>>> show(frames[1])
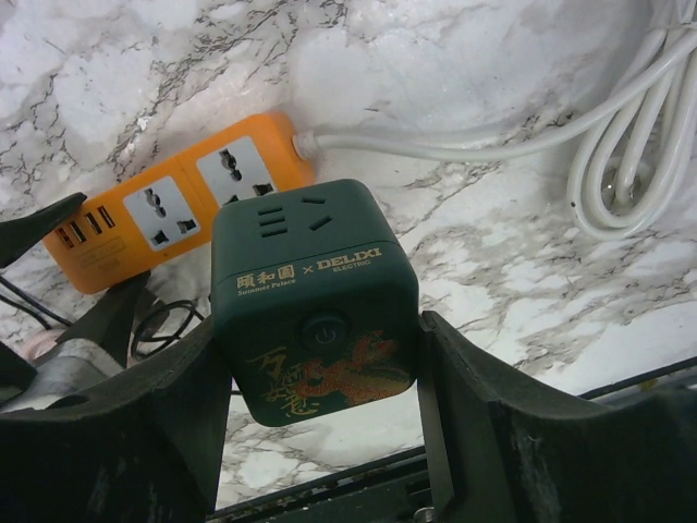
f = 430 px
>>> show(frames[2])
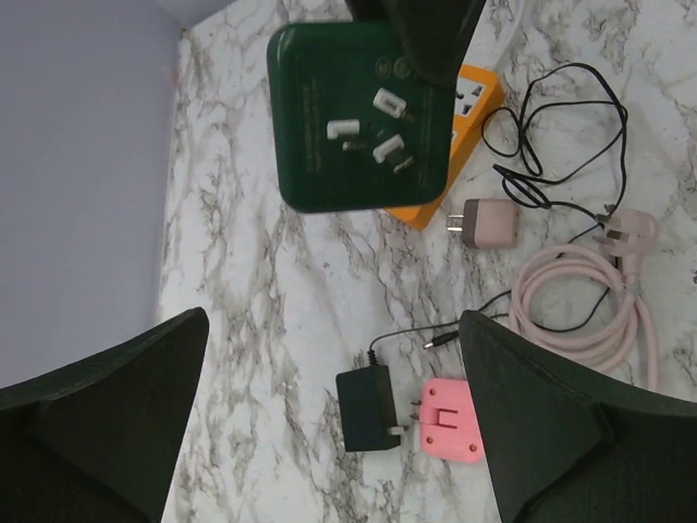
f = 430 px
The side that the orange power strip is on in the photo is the right.
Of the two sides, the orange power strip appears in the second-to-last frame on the left.
